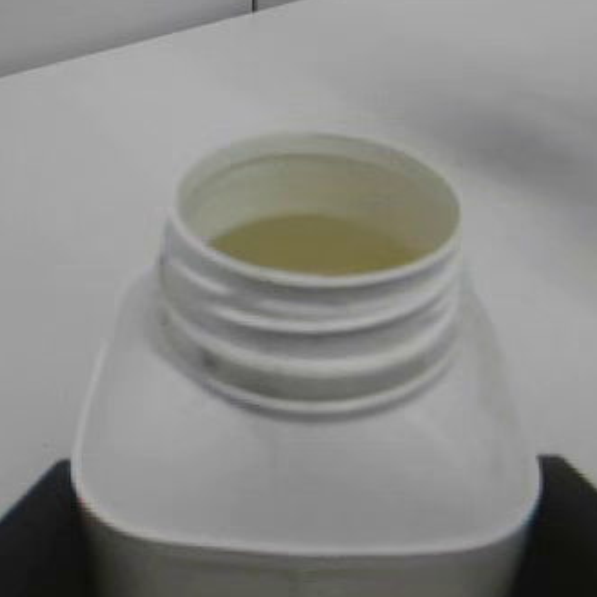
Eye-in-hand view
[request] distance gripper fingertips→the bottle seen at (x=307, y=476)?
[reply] 2.5 cm
